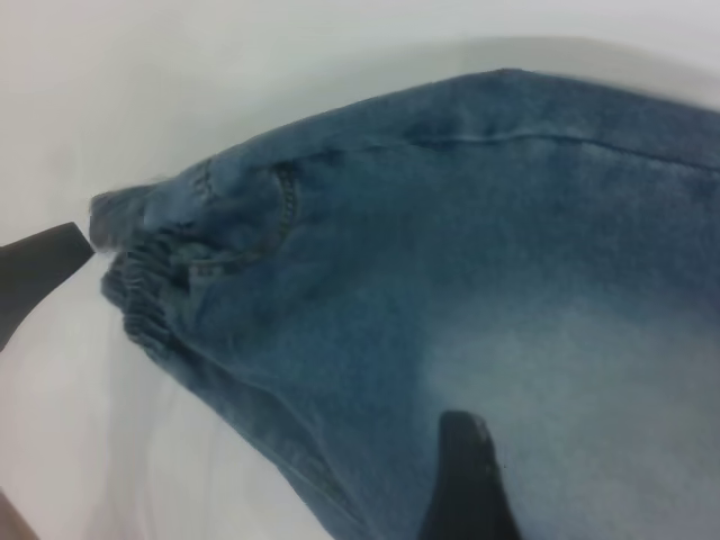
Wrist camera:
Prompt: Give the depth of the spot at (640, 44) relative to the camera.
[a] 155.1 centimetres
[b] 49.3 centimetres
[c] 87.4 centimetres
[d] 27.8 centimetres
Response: [d] 27.8 centimetres

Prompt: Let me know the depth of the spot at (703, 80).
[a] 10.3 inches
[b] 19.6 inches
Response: [a] 10.3 inches

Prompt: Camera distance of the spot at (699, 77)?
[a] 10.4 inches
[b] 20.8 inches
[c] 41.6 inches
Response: [a] 10.4 inches

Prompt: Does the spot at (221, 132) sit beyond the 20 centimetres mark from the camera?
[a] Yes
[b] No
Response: [a] Yes

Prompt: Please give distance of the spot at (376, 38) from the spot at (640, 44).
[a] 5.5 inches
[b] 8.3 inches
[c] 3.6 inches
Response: [a] 5.5 inches

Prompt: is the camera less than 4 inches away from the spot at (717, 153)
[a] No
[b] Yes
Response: [a] No

